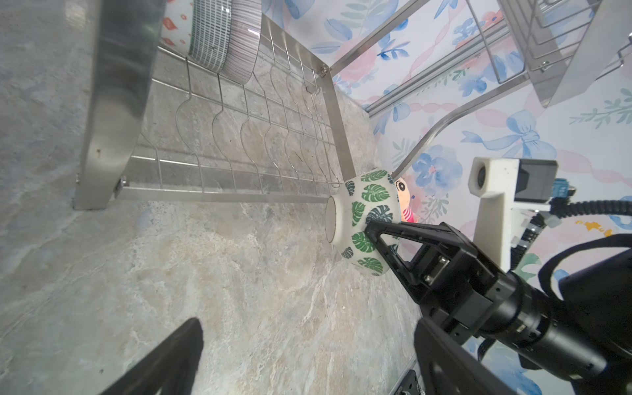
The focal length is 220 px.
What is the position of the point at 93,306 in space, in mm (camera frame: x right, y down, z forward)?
(-178, 79, 180)

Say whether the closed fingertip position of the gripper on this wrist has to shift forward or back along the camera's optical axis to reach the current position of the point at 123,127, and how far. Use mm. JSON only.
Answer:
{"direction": "forward", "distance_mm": 20}

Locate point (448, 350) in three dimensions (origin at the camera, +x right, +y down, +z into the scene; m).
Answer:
(0.046, 0.046, 0.074)

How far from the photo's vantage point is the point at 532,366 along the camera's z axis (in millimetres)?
207

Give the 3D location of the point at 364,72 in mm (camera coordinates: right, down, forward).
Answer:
(163, -370, 675)

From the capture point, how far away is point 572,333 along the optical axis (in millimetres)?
183

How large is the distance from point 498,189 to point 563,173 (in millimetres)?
582

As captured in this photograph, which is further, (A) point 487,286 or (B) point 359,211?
(B) point 359,211

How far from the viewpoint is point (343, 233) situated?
24.1 centimetres

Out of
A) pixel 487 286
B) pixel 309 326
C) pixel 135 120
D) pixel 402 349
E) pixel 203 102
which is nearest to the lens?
pixel 135 120

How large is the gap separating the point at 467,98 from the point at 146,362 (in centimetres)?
86.0

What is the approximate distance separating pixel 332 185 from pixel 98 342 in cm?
40.9

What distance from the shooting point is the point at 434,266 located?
199 millimetres

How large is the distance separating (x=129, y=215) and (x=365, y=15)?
0.594 m

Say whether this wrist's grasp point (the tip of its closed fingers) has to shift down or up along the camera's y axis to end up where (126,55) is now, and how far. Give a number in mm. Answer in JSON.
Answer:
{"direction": "up", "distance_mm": 109}

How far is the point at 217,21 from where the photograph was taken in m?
0.219

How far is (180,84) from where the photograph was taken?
0.949 ft

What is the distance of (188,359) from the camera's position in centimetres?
8.1

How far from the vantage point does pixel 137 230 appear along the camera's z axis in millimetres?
215

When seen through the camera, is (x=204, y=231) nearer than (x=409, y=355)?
Yes

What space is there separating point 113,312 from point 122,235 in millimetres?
62

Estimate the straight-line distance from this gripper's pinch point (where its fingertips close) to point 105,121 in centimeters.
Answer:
13.3

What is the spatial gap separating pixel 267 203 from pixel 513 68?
750mm

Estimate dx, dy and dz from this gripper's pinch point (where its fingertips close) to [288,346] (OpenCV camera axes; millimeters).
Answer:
(-31, 134, 210)

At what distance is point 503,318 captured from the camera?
0.188 meters

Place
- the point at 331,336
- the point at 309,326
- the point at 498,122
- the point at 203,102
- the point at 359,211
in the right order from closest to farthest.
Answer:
1. the point at 359,211
2. the point at 203,102
3. the point at 309,326
4. the point at 331,336
5. the point at 498,122

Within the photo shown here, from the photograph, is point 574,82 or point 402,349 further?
point 402,349
